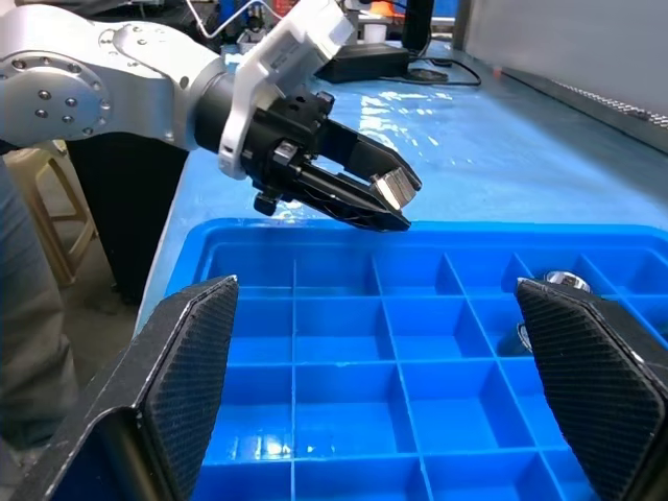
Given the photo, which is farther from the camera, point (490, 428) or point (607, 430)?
point (490, 428)

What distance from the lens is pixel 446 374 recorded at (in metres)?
0.215

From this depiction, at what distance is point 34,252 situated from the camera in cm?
71.7

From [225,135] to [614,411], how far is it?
0.208m

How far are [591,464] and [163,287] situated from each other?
0.913 feet

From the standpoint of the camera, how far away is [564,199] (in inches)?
17.61

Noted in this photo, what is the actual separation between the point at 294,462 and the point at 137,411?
0.123 meters

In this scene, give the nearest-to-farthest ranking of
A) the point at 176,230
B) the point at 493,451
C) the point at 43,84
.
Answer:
1. the point at 493,451
2. the point at 43,84
3. the point at 176,230

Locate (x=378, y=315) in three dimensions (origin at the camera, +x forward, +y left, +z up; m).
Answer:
(0.248, -0.031, -0.037)

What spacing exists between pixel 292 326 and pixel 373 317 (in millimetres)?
49

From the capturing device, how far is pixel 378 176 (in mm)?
264

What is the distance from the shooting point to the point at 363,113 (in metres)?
0.658

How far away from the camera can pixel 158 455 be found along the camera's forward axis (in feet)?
0.203

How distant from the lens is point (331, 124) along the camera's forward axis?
10.35 inches

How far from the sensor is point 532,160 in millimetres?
535

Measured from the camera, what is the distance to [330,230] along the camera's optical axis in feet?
0.872

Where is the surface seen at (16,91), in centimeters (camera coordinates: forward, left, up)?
(20.7, 15.9, 8.4)

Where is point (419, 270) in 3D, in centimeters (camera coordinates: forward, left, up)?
(28.2, -6.3, -1.2)

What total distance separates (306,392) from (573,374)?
15.5 cm

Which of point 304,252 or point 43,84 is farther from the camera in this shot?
point 304,252

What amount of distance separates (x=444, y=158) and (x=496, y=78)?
0.564 meters

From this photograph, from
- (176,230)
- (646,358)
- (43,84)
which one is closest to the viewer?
(646,358)

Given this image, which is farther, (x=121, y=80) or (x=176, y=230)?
(x=176, y=230)
